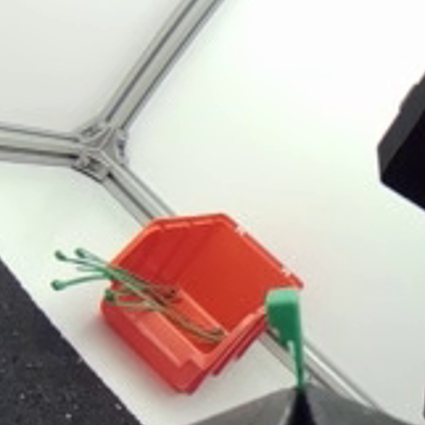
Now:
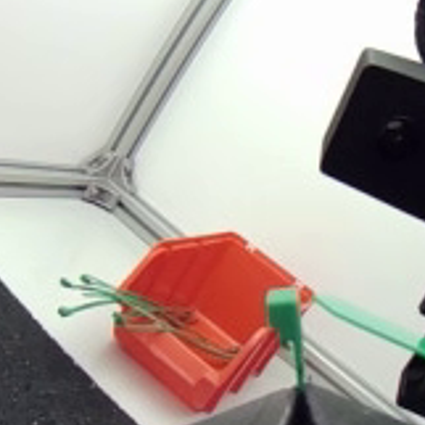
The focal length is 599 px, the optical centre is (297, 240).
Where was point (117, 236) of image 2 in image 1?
[106, 208]
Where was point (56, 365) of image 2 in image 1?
[44, 338]
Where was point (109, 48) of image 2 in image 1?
[114, 19]
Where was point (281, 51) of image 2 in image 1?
[285, 36]
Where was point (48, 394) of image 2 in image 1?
[35, 367]
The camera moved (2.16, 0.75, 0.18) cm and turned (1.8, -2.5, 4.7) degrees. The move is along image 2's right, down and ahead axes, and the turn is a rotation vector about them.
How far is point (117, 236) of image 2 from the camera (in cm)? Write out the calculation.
Same point in image 1: (106, 208)
Lens distortion: too large to triangulate
Depth by eye ~ 87.2 cm
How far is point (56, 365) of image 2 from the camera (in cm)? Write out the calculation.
Same point in image 1: (44, 338)
Lens distortion: too large to triangulate
Depth by eye ~ 51.0 cm
